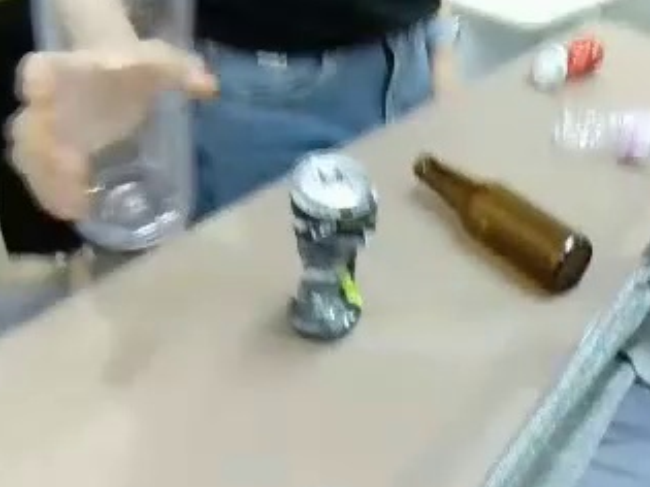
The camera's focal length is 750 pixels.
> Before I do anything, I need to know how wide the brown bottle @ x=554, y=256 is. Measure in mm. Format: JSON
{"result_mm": 50}
